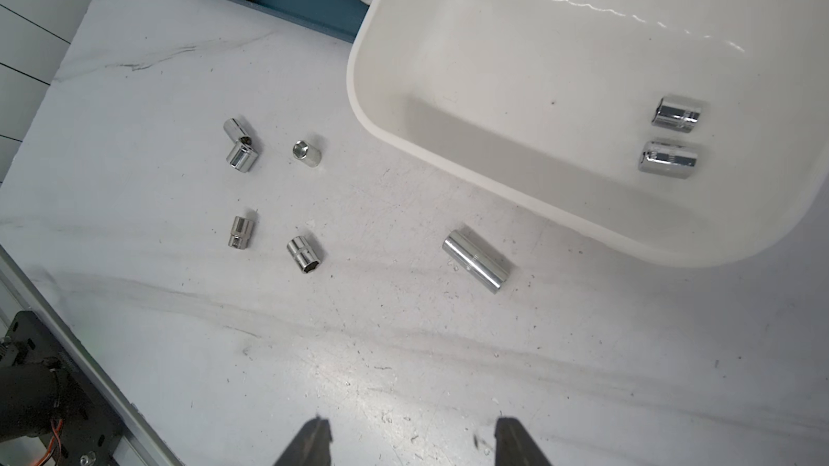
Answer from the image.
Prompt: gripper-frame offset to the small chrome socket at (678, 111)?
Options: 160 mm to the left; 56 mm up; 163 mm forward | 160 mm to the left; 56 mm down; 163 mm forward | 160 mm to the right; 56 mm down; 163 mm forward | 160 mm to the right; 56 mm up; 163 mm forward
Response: 160 mm to the right; 56 mm up; 163 mm forward

